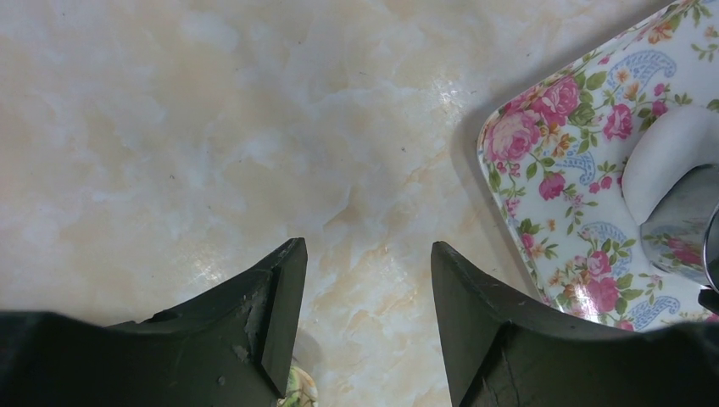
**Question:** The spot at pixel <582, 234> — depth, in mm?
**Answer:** Approximately 212 mm.

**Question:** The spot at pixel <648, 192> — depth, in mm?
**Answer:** Approximately 202 mm.

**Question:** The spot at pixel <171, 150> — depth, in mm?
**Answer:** Approximately 177 mm.

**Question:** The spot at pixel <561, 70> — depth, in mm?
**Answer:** Approximately 190 mm.

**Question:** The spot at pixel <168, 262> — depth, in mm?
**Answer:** Approximately 187 mm.

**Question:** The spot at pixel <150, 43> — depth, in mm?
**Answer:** Approximately 167 mm.

